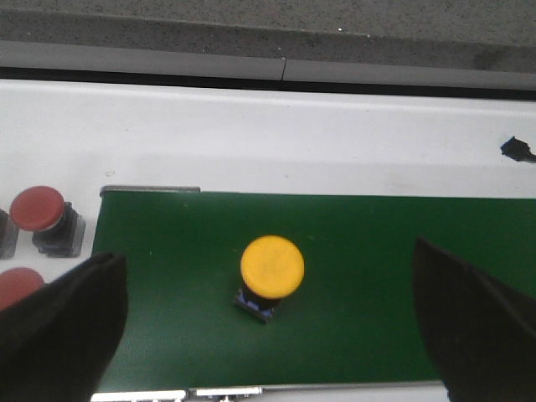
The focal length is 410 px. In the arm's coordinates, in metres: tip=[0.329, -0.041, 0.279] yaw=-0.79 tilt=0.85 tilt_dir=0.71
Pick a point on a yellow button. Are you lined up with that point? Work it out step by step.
Yellow button: at (272, 265)
Where the gripper would land if it went straight down: (234, 362)
Error right in the picture ≈ 0.017 m
Error up in the picture ≈ 0.049 m
Picture right, in the arm's axes = (cos(yaw), sin(yaw)) = (cos(-0.79), sin(-0.79)) = (0.704, -0.710)
Picture up, in the arm's axes = (-sin(yaw), cos(yaw)) = (0.710, 0.704)
Move = error right · picture right + error up · picture up = 0.017 · (0.704, -0.710) + 0.049 · (0.710, 0.704) = (0.047, 0.022) m
New position = tip + move = (0.329, -0.041) + (0.047, 0.022) = (0.376, -0.019) m
Distance to move = √(0.047² + 0.022²) = 0.052 m
Lined up (within 0.02 m)? 0.052 ≥ 0.02, so no
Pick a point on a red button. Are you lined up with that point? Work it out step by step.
Red button: at (38, 207)
Where the gripper would land if it went straight down: (234, 362)
Error right in the picture ≈ -0.155 m
Error up in the picture ≈ 0.105 m
Picture right, in the arm's axes = (cos(yaw), sin(yaw)) = (cos(-0.79), sin(-0.79)) = (0.704, -0.710)
Picture up, in the arm's axes = (-sin(yaw), cos(yaw)) = (0.710, 0.704)
Move = error right · picture right + error up · picture up = -0.155 · (0.704, -0.710) + 0.105 · (0.710, 0.704) = (-0.035, 0.184) m
New position = tip + move = (0.329, -0.041) + (-0.035, 0.184) = (0.294, 0.143) m
Distance to move = √((-0.035)² + 0.184²) = 0.187 m
Lined up (within 0.02 m)? 0.187 ≥ 0.02, so no
